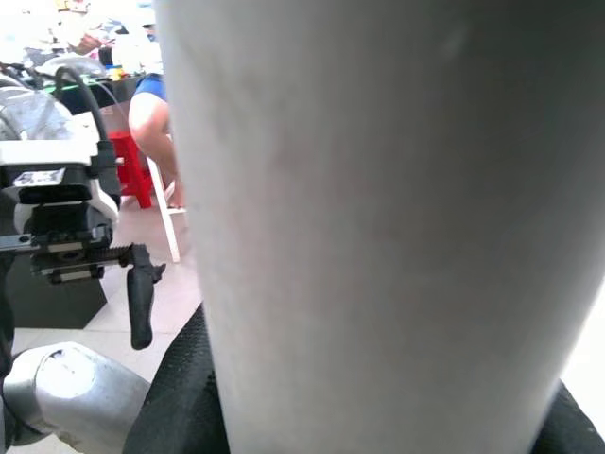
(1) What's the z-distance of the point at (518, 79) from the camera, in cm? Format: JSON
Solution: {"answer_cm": 4.0}
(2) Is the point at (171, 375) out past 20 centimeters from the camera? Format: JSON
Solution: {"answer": false}
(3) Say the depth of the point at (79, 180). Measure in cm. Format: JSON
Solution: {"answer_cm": 23.2}
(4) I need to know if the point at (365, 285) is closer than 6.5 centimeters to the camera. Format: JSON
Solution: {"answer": true}
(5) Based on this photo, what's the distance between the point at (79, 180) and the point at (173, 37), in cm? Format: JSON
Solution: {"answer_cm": 22.1}
